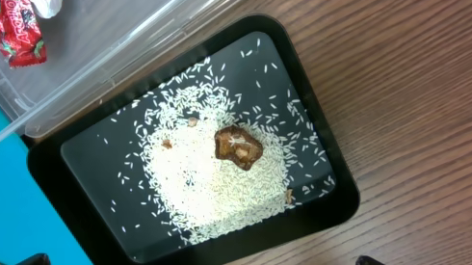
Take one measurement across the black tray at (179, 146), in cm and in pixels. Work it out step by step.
True span ≈ 19.6 cm
Edges: (146, 78), (236, 259)
Span in pixels = √((236 − 146)² + (259 − 78)²) = 202 px
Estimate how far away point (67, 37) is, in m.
0.30
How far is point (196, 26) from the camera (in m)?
0.27
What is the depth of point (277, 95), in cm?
27.8
